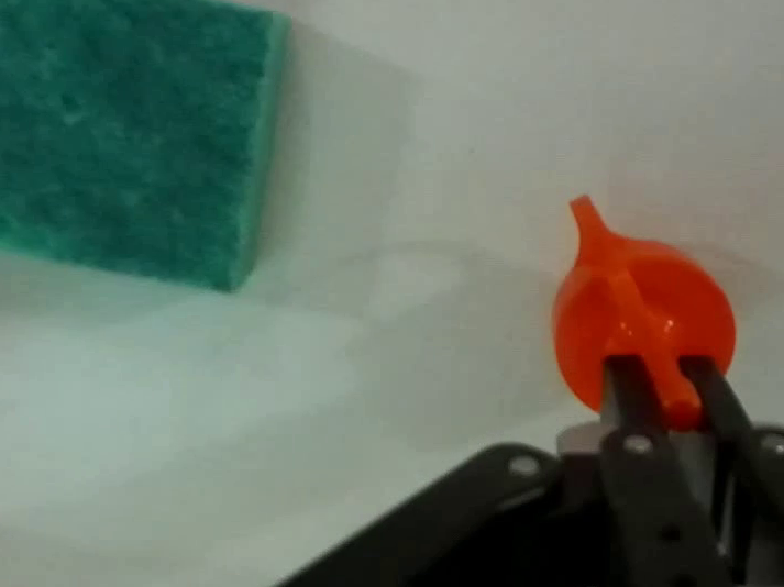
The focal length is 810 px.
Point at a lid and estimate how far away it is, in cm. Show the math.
Pixel: (643, 308)
Opposite edges: (556, 295), (735, 338)
Size in pixels = sqrt((735 - 556)**2 + (338 - 295)**2) = 184 px
Physical size ~ 4.3 cm
Depth = focal length * physical size / size in pixels = 810 * 4.3 / 184 = 18.9 cm
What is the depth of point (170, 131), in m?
0.169
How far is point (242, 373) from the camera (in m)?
0.207
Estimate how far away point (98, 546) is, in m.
0.217
